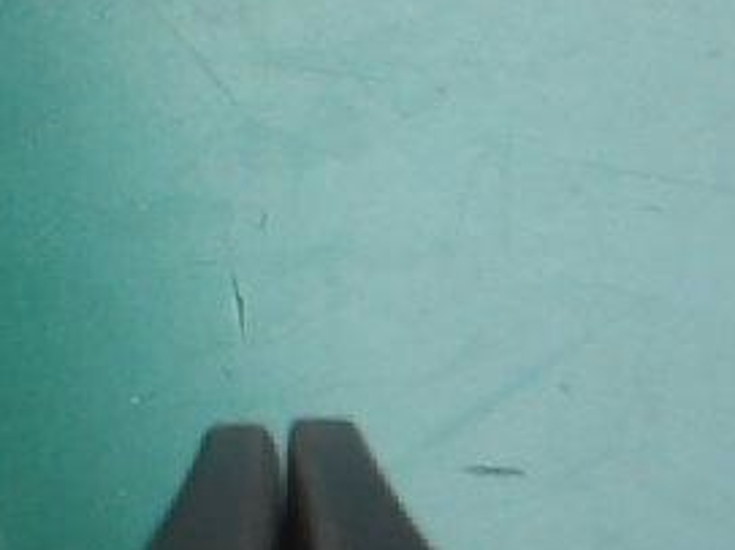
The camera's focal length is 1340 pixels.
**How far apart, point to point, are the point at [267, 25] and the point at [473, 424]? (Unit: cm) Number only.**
8.0

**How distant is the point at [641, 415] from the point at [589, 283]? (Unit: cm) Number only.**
2.3

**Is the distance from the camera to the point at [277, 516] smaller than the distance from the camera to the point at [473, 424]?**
yes

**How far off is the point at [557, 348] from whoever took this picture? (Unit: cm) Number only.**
22.7

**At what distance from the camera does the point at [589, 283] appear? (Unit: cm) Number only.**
23.0

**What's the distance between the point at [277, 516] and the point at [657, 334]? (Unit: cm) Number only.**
13.9

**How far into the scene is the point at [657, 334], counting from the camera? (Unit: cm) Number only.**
22.8

